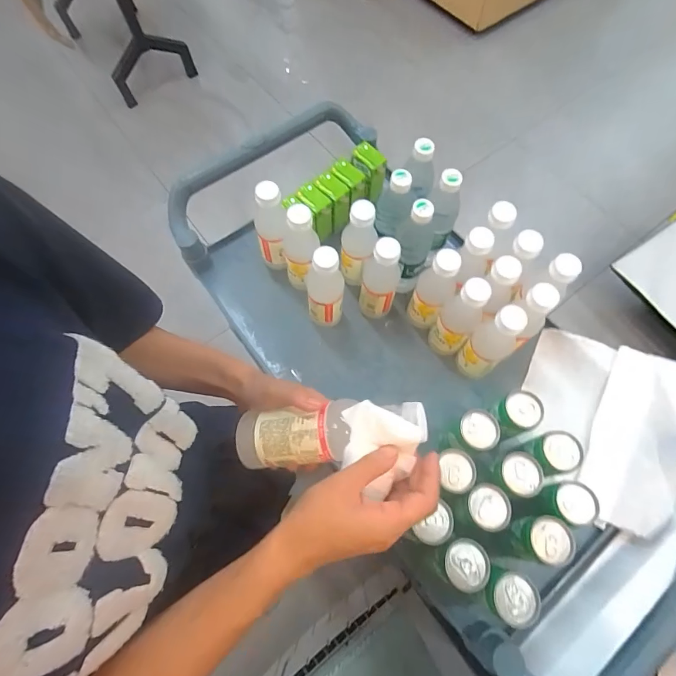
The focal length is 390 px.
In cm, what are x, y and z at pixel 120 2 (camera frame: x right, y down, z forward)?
(-115.7, -178.3, 207.0)

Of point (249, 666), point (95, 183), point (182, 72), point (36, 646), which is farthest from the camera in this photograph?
point (182, 72)

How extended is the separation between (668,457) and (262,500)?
0.648m

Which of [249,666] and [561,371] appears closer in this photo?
[561,371]

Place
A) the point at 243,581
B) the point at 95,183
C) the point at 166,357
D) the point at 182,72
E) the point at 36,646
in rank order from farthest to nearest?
the point at 182,72, the point at 95,183, the point at 166,357, the point at 243,581, the point at 36,646

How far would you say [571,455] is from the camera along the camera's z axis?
0.524 meters

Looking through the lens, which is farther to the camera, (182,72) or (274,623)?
(182,72)

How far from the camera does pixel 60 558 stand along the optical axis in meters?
0.247

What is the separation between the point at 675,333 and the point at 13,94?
107.04 inches

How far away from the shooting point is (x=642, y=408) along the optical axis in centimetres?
67.1

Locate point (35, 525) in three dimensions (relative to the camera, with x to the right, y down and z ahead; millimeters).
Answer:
(-180, 112, 233)

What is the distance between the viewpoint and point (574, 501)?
502 mm

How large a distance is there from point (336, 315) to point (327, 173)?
0.278 metres

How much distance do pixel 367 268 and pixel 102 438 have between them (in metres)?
0.529

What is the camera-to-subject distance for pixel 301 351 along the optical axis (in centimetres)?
75.8

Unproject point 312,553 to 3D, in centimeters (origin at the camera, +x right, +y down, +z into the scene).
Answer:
(-2.1, 17.9, 32.4)

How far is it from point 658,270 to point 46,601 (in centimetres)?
197.6

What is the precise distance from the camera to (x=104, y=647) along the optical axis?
294 millimetres

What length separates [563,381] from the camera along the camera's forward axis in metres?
0.689

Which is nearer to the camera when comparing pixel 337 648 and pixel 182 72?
pixel 337 648

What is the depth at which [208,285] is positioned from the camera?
80.1 centimetres

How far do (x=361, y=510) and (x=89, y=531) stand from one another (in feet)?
0.661

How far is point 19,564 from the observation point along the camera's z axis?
0.223 meters
